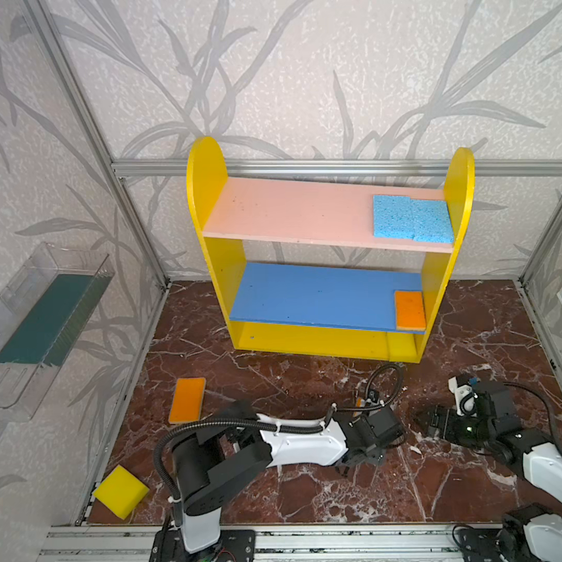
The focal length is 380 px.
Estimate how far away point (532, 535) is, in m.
0.630
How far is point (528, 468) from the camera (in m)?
0.600
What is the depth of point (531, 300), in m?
1.248
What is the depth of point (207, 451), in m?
0.494
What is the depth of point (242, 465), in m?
0.459
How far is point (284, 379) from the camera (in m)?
1.007
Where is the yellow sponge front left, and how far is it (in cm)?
(121, 491), 80.8 cm
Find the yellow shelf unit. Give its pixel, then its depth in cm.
(357, 270), 123.6 cm
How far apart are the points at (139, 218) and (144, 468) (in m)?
0.664
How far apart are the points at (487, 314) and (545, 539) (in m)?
0.665
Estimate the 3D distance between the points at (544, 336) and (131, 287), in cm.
122.1
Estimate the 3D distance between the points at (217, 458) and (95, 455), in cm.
62.5
